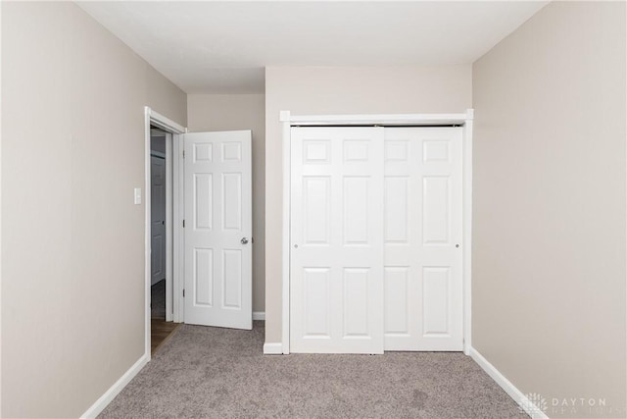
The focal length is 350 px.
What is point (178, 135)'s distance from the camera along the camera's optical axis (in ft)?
12.2

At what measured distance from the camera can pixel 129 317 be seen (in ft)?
8.63

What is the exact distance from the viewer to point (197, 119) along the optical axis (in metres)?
3.88

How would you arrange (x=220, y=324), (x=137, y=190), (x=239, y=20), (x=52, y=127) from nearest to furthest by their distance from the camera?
1. (x=52, y=127)
2. (x=239, y=20)
3. (x=137, y=190)
4. (x=220, y=324)

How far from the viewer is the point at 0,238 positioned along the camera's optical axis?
1.52m

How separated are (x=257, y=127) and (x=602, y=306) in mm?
3276

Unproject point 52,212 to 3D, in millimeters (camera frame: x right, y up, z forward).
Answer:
(-1356, -15, 1831)

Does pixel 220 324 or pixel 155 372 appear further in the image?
pixel 220 324

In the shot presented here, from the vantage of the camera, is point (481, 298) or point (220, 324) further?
point (220, 324)

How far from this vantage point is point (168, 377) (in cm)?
264

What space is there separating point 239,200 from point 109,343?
170cm

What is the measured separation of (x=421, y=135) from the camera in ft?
10.1

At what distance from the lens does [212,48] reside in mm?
2631

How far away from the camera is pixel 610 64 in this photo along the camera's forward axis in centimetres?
162

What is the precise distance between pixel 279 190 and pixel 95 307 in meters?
1.56

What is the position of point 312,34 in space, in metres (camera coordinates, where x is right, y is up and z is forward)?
(-0.01, 1.20, 2.42)

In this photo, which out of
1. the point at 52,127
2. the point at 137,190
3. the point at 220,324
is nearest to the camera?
the point at 52,127

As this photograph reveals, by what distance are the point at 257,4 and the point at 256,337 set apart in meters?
2.79

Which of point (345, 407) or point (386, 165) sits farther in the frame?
point (386, 165)

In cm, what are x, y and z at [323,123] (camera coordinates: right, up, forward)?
(9, 74, 303)

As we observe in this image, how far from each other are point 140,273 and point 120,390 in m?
0.82

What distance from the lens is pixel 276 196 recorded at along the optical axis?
3039 millimetres

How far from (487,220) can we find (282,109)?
1.89m
